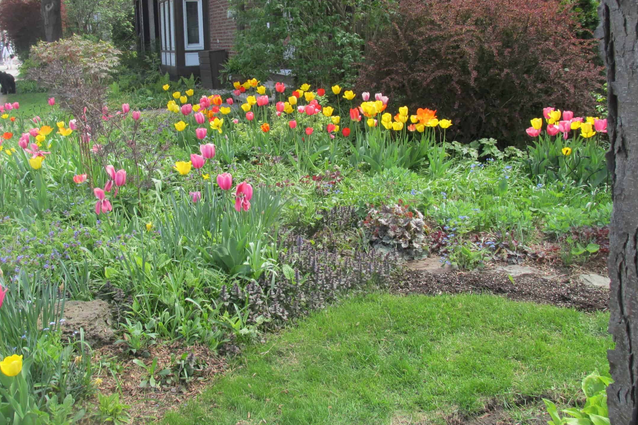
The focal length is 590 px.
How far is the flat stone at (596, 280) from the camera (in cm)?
348.2
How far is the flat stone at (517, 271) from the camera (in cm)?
368.4
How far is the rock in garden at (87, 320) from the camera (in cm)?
301.6
